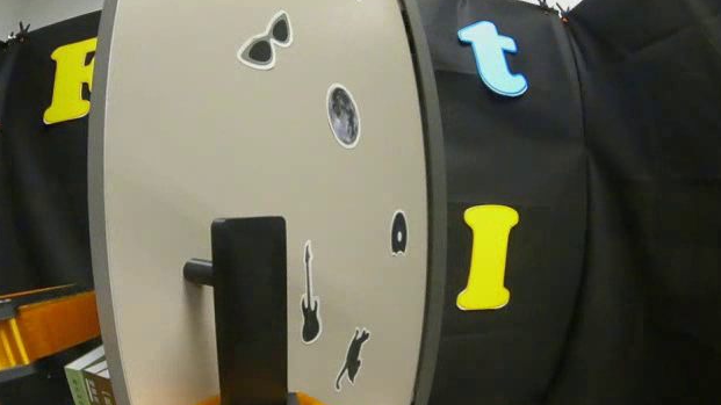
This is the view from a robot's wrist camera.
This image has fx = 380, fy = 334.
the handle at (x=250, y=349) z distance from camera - 10.3 cm
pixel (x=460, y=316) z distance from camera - 78.5 cm
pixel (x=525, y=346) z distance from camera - 80.2 cm
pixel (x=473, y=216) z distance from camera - 79.0 cm
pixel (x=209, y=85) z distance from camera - 13.5 cm
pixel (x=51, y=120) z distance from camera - 54.6 cm
